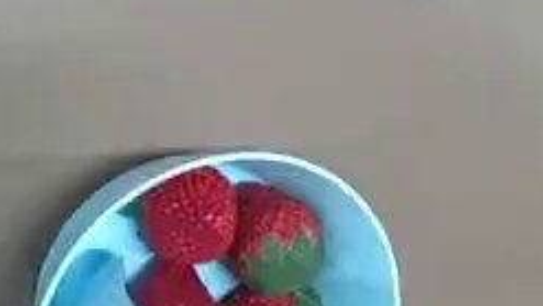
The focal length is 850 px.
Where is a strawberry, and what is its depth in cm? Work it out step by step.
Pixel: (190, 212)
Opposite edges: (143, 215), (236, 215)
Span in pixels = 236 - 143 = 93 px
Real span ≈ 2.8 cm
Distance from the camera = focal length × real span / span in pixels = 850 × 2.8 / 93 = 25.6 cm
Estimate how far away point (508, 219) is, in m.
0.367
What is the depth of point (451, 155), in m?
0.343
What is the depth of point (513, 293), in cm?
38.0
